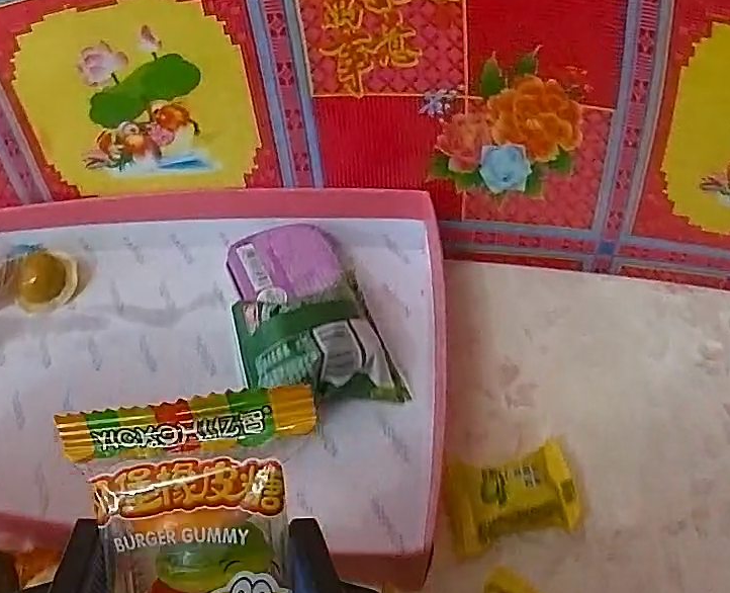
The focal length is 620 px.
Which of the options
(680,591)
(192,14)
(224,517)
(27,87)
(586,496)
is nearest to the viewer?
(224,517)

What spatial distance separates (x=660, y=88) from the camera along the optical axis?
228 mm

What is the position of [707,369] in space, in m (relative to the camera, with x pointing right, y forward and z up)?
(0.154, 0.244, -0.026)

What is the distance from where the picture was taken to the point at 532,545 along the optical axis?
19.5 cm

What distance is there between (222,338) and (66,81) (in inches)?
5.53

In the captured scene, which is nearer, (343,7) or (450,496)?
(450,496)

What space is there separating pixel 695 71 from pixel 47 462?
0.309m

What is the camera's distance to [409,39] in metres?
0.233

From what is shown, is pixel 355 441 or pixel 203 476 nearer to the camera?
pixel 203 476

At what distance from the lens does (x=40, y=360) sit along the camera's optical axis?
25.4cm

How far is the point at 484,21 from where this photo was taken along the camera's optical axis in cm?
22.4

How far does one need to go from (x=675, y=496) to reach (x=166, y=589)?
18.8 centimetres

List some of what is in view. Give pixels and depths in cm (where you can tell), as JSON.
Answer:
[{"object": "striped candy stick", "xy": [185, 432], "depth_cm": 11.4}, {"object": "clear burger gummy packet", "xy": [200, 569]}]

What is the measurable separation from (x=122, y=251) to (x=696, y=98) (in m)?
0.288

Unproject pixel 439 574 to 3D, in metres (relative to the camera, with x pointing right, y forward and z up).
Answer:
(0.028, 0.188, -0.088)

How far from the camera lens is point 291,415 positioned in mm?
117

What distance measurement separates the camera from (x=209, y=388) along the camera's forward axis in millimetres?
242

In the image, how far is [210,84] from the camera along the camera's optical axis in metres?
0.252
